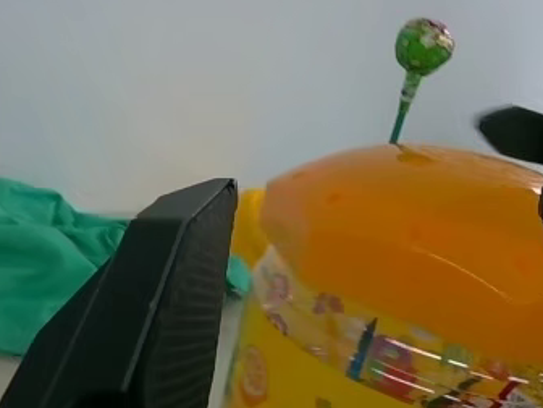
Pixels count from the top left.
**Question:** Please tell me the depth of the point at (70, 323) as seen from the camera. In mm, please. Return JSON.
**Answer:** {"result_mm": 68}

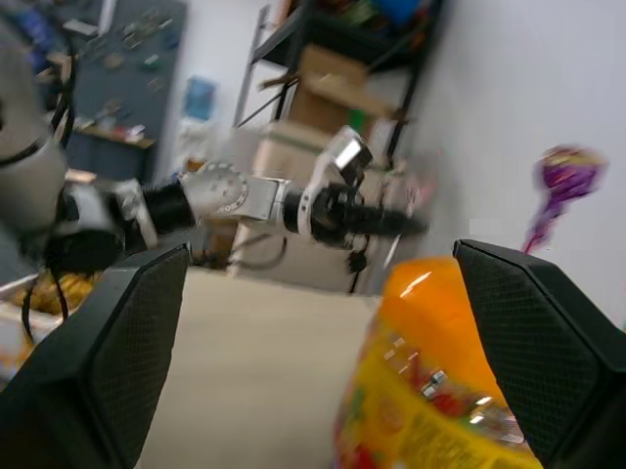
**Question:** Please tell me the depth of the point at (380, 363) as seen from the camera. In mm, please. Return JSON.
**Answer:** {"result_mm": 246}

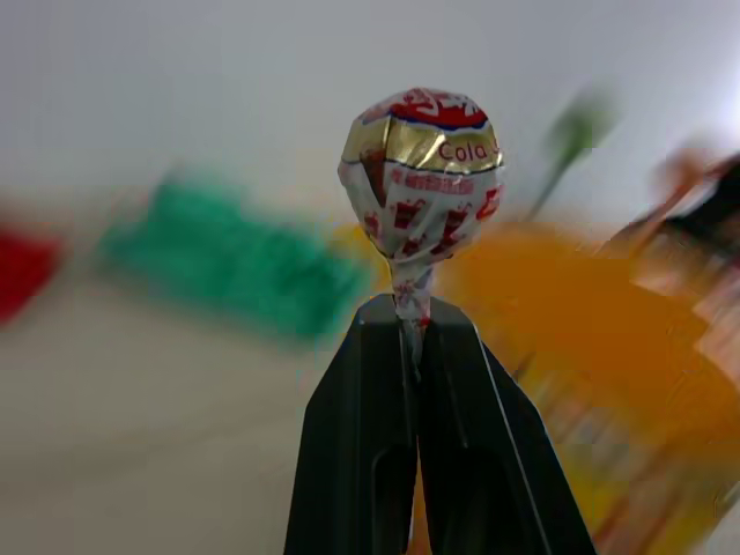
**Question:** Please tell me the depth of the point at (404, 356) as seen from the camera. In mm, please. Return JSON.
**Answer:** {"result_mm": 70}

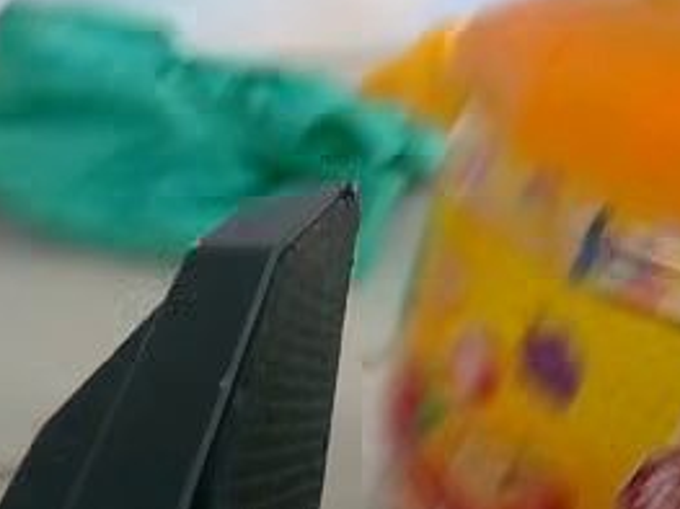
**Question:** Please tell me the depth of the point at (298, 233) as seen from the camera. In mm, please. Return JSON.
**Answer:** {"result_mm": 84}

